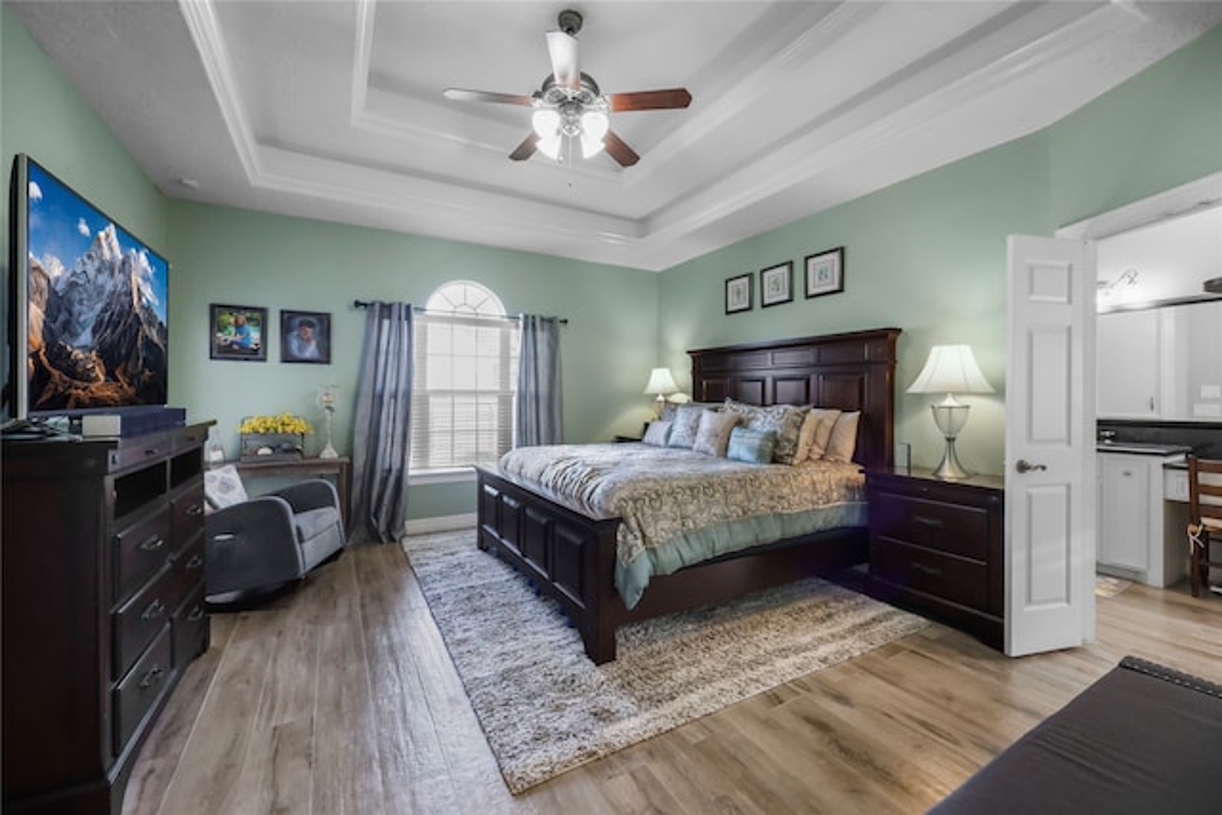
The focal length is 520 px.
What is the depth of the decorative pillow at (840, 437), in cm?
364.6
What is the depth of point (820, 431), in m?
3.684
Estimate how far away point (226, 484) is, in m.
3.303
